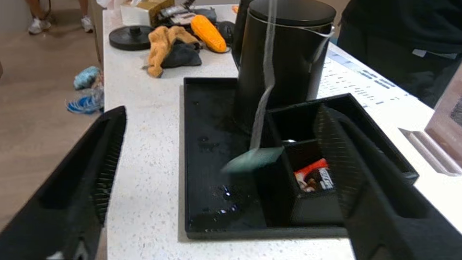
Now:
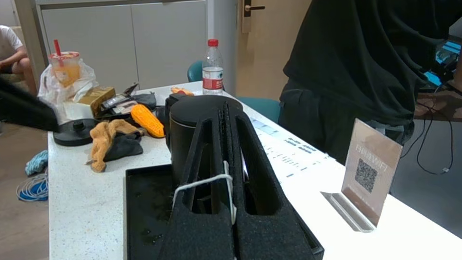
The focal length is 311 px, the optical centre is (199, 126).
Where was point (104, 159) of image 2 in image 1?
[162, 65]
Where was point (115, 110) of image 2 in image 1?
[173, 19]
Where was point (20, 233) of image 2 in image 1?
[67, 140]
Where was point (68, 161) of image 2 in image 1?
[123, 64]
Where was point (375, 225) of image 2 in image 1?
out of view
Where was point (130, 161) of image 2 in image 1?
[187, 71]
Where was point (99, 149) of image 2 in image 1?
[157, 54]
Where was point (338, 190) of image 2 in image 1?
[420, 129]
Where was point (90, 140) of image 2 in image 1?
[147, 45]
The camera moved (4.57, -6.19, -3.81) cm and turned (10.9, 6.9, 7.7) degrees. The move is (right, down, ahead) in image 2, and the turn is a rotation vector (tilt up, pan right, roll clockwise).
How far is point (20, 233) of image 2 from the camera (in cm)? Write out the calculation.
Same point in image 1: (67, 140)
Lens distortion: small
Corrected for the turn = (67, 140) rotated by (-10.9, -6.9, -7.7) degrees = (22, 226)
Disparity in y = 226 - 233 = -7 px, too small to triangulate
Depth ≈ 168.9 cm
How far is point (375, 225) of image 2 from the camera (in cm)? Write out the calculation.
Same point in image 1: out of view, so can't triangulate
Depth ≈ 49.6 cm
